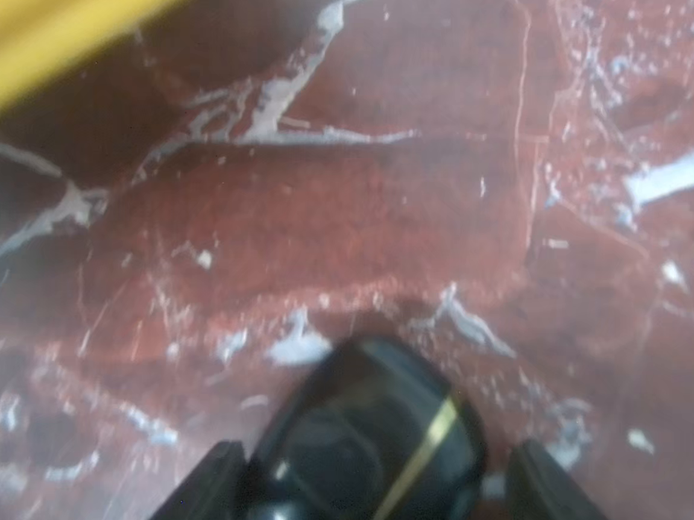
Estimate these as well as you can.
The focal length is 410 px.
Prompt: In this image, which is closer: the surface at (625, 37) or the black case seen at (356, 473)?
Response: The black case seen at (356, 473).

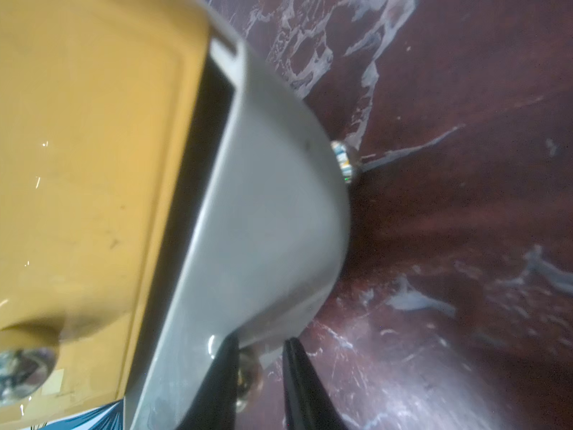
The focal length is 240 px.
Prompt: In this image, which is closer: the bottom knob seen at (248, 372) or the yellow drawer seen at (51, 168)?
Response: The yellow drawer.

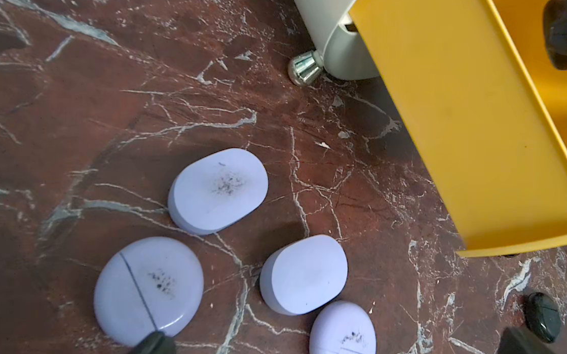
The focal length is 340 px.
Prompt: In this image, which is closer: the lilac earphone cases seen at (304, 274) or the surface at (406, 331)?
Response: The lilac earphone cases seen at (304, 274).

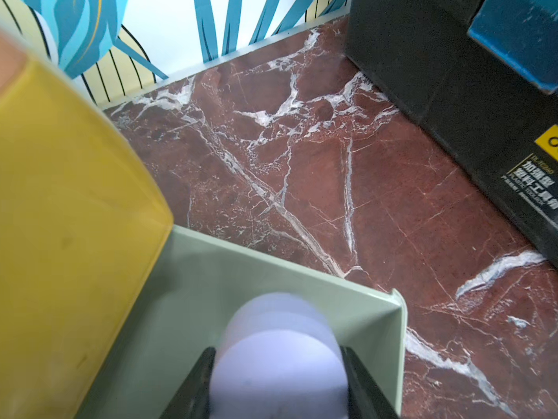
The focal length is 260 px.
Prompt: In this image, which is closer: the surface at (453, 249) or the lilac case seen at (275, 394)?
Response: The lilac case seen at (275, 394).

